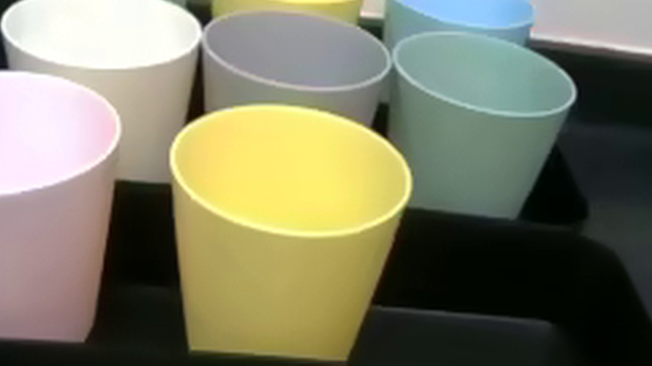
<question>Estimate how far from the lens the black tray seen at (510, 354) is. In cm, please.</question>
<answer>33.8cm</answer>
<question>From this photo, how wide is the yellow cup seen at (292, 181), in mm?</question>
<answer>64mm</answer>
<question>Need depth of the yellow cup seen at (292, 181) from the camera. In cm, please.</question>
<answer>30.2cm</answer>
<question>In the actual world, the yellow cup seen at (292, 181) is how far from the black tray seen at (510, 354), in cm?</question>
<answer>11.3cm</answer>
